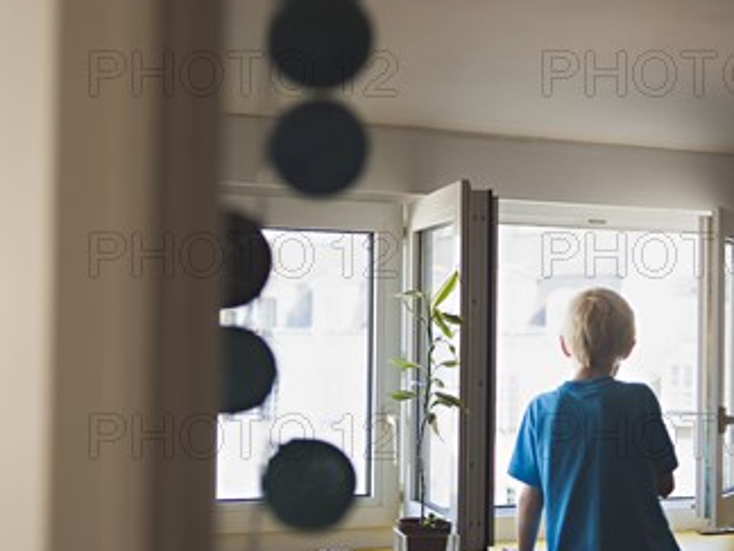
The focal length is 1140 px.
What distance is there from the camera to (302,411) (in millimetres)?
614

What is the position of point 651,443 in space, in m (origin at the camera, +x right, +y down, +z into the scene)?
(0.39, 0.23, 1.59)

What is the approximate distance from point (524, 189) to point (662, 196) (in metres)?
0.20

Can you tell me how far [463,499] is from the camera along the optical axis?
1.45m

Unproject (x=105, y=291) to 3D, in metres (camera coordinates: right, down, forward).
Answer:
(-0.11, 0.01, 0.48)

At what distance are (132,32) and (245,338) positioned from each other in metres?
0.16

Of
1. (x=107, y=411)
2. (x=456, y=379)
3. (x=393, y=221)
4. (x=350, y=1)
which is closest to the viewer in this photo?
(x=350, y=1)

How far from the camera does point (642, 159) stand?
4.93ft

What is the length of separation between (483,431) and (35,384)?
971mm

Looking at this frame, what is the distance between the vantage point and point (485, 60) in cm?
130

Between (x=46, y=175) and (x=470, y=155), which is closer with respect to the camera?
(x=46, y=175)

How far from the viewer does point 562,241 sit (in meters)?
1.77

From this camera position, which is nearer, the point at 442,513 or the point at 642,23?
the point at 642,23

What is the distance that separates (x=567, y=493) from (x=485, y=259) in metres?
0.36

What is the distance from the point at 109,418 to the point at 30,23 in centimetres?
25

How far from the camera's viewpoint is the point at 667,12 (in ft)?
3.70

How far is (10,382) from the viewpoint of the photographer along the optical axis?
63 cm

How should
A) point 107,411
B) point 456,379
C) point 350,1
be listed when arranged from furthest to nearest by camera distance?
point 456,379, point 107,411, point 350,1

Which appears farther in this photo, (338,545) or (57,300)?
(338,545)

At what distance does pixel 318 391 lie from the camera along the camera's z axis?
69 cm

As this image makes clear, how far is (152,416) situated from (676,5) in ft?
2.81

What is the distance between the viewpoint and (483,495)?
1464 mm

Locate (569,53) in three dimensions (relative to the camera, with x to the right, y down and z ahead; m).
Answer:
(0.21, -0.23, 1.19)
